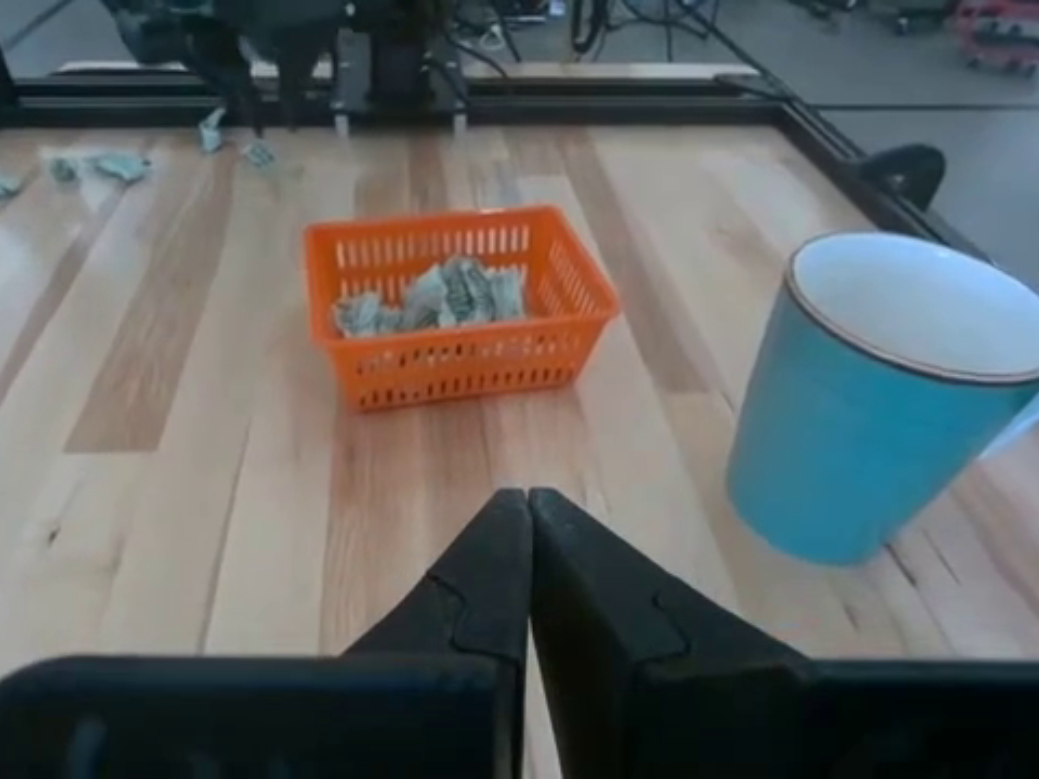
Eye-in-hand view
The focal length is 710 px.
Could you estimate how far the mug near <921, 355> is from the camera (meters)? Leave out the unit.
0.231
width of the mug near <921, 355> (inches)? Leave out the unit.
3.6
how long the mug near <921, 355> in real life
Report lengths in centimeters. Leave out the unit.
13.9
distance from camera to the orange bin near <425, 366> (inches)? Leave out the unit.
13.8
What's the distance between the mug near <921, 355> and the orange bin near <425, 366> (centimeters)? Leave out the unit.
20.8
